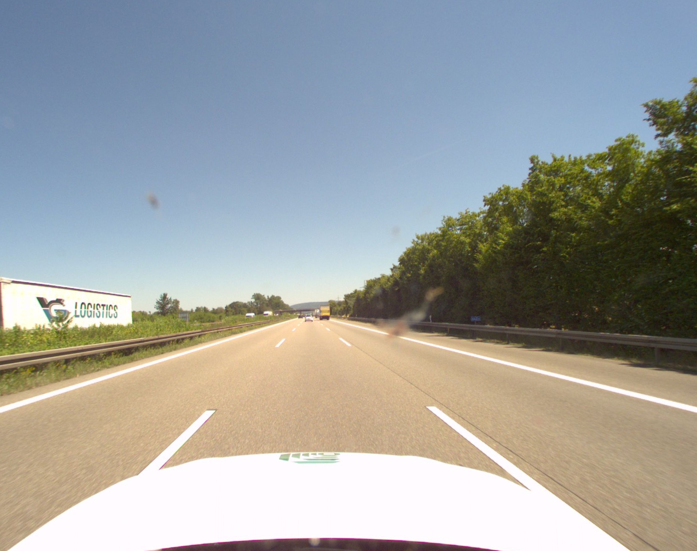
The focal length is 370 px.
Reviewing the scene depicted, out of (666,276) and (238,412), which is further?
(666,276)

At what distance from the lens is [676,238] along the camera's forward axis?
1448 centimetres

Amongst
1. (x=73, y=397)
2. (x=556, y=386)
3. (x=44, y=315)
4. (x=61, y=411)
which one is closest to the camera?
(x=61, y=411)

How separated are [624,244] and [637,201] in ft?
5.56

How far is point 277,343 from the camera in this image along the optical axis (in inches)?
756

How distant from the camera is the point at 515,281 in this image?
24269 millimetres

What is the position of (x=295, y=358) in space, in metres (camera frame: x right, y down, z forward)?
(-1.86, 2.85, 12.63)

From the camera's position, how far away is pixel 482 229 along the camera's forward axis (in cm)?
2968

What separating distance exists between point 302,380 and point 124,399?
12.3 ft

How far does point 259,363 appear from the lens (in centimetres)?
1140

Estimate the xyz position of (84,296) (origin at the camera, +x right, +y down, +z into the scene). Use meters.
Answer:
(-17.92, 1.36, 23.40)

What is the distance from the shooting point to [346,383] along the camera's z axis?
8026 millimetres

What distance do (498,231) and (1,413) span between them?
28.7m

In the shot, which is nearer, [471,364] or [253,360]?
[471,364]

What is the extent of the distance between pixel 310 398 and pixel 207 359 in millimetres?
7302

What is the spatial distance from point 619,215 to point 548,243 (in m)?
5.30

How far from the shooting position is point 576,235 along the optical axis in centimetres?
1892

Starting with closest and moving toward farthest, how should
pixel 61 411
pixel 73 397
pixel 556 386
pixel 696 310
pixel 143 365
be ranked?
pixel 61 411 → pixel 73 397 → pixel 556 386 → pixel 143 365 → pixel 696 310

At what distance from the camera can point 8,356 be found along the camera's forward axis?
726 centimetres

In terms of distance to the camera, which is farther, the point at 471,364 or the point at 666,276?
the point at 666,276

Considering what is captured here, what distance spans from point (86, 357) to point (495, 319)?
79.2ft

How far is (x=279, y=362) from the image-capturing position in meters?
11.6

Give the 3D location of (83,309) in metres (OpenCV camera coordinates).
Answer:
(-17.85, 2.22, 23.17)
